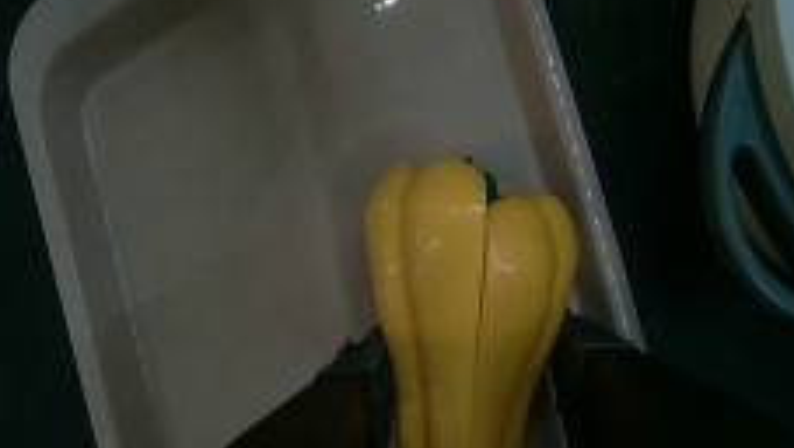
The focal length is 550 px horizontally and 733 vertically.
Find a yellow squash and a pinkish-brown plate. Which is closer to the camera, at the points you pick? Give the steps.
Yellow squash: at (470, 306), depth ≈ 11.6 cm
Pinkish-brown plate: at (208, 152), depth ≈ 16.1 cm
Comparison: 11.6 < 16.1
Answer: yellow squash
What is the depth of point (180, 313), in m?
0.159
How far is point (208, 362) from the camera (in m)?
0.158
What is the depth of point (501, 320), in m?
0.116
